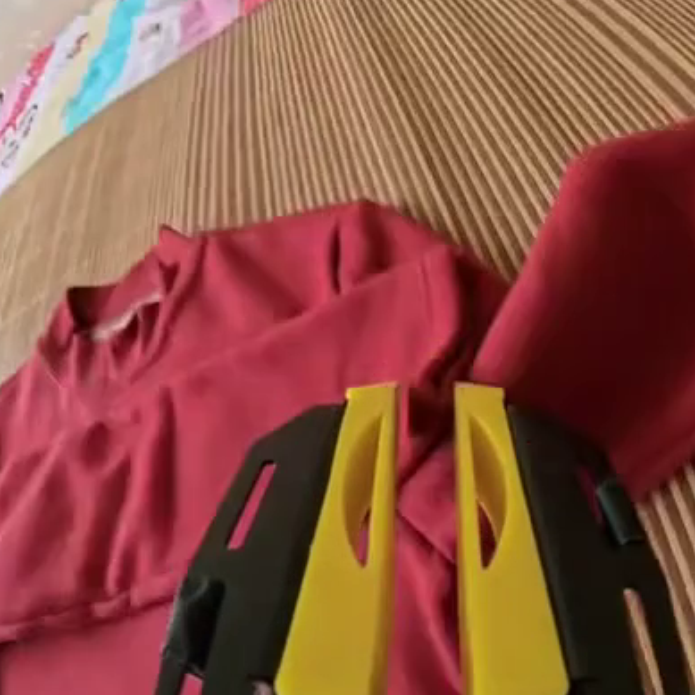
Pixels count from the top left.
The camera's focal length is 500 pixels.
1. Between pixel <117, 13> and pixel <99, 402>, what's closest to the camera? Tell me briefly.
Going with pixel <99, 402>.
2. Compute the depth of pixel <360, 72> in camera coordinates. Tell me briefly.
0.371 m or so.
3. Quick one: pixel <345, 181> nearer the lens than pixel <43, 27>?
yes
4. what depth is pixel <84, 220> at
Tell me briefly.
I'd estimate 0.487 m.
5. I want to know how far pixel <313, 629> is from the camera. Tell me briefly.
I'd estimate 0.064 m.
